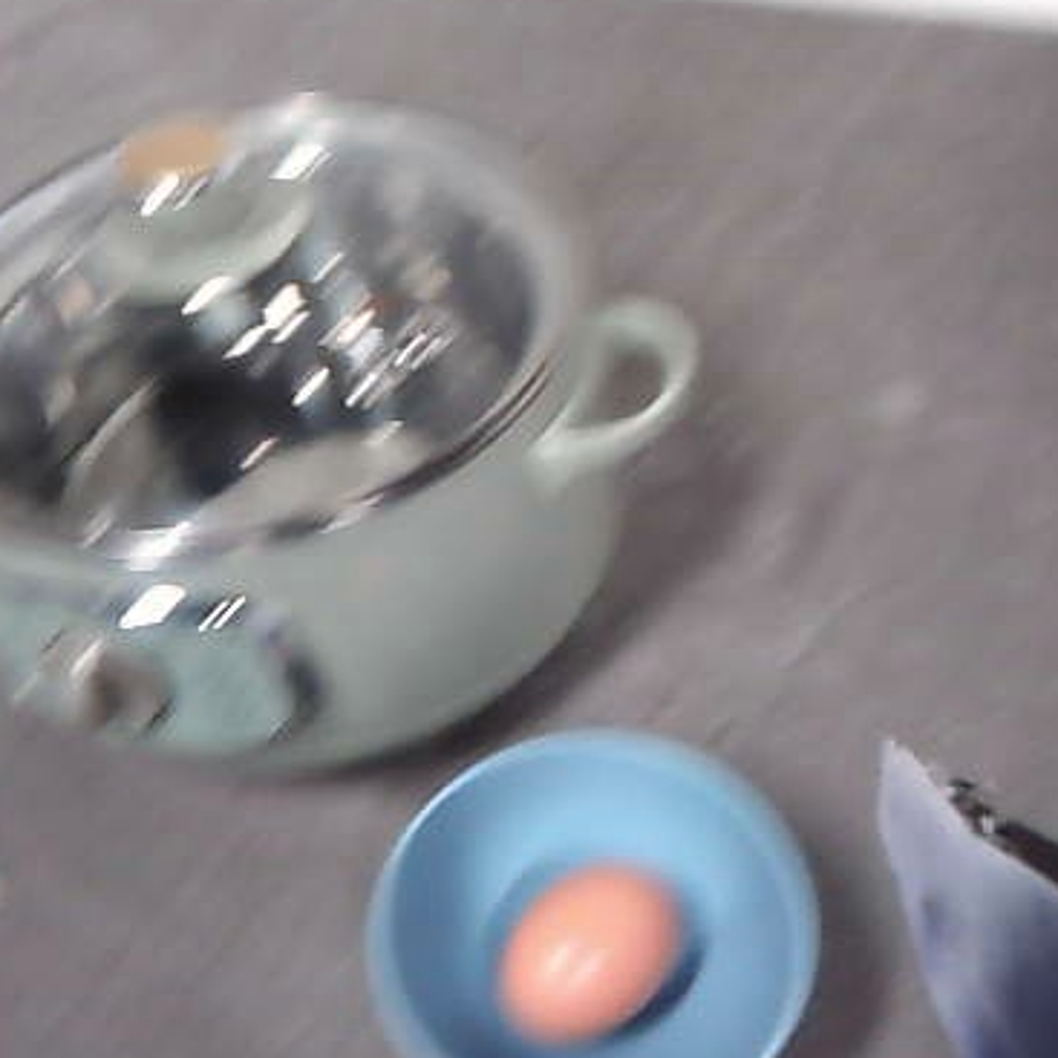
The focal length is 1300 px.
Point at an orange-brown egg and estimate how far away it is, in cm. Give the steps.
Position in the image: (589, 955)
Edges: (516, 1026), (658, 883)
Apparent size = √((658 - 516)² + (1026 - 883)²) = 202 px
Real size ≈ 5.8 cm
Depth = focal length × real size / apparent size = 1300 × 5.8 / 202 = 37.3 cm
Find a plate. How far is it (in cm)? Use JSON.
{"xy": [459, 1004], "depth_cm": 38.3}
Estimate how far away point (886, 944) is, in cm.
40.0
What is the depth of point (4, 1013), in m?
0.427
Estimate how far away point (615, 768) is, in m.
0.400
